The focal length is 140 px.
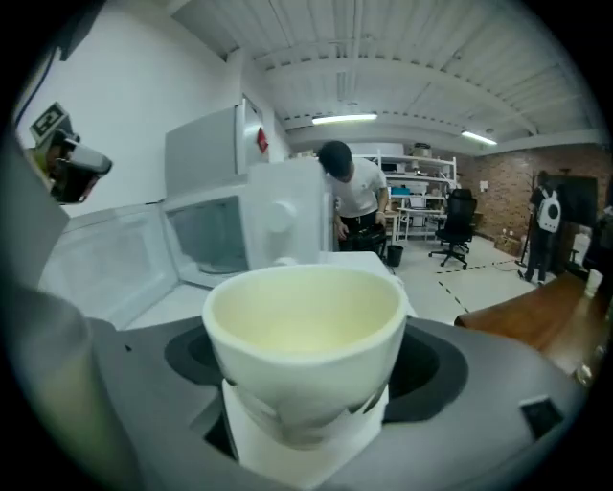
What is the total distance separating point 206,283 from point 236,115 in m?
0.773

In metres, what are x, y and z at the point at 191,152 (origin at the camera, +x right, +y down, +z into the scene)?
(-0.636, -0.492, 0.588)

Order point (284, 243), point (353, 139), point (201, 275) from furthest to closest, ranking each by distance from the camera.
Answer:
point (353, 139) → point (201, 275) → point (284, 243)

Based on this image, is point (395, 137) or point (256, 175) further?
point (395, 137)

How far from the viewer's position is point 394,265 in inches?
77.02

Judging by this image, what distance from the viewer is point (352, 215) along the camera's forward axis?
1229 mm

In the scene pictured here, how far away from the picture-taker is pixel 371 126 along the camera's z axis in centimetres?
283.3

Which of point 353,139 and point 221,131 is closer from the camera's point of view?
point 221,131

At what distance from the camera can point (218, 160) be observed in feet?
1.979

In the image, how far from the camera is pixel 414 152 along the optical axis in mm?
2604

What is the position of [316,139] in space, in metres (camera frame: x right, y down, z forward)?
(0.225, -2.597, 3.184)

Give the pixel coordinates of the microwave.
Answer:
(215, 225)

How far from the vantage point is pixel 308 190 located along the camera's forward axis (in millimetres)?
175

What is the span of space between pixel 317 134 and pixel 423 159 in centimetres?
257.0

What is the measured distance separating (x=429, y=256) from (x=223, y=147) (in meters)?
3.113

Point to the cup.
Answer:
(305, 330)

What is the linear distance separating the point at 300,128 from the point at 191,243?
3.983m

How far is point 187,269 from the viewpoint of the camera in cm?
35.8

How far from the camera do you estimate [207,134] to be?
563 millimetres
